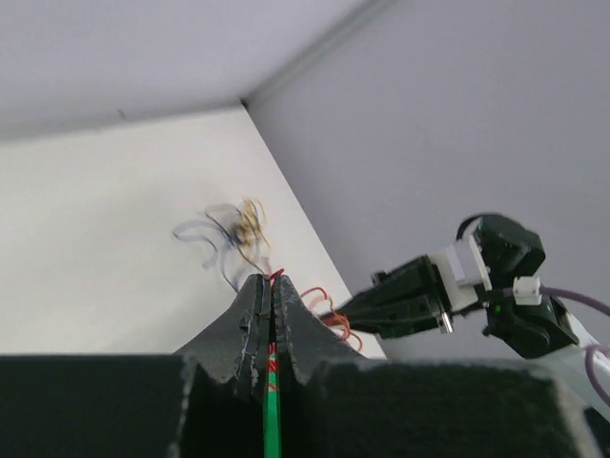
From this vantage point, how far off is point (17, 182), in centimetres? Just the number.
44.1

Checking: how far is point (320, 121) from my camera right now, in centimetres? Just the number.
89.1

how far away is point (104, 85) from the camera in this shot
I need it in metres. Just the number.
0.513

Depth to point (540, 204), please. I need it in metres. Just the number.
0.776

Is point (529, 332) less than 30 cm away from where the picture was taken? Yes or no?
No

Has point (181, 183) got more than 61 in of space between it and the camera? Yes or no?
No

